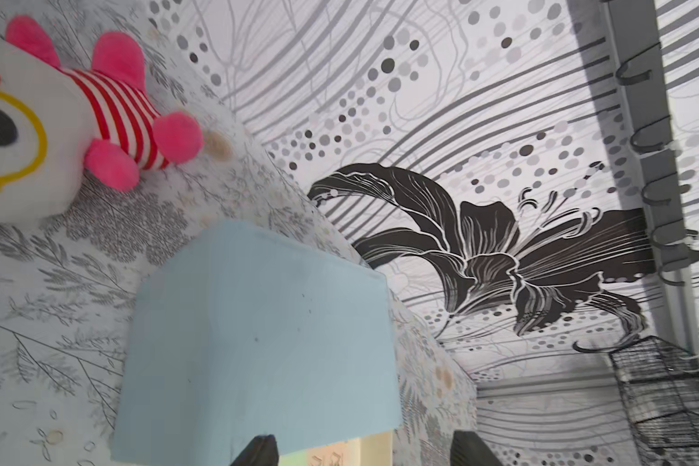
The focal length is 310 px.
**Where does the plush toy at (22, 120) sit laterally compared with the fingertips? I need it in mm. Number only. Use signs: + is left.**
+213

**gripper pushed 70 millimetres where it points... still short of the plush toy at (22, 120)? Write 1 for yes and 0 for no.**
1

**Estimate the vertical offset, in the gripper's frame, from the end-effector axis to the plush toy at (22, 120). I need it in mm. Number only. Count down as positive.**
-80

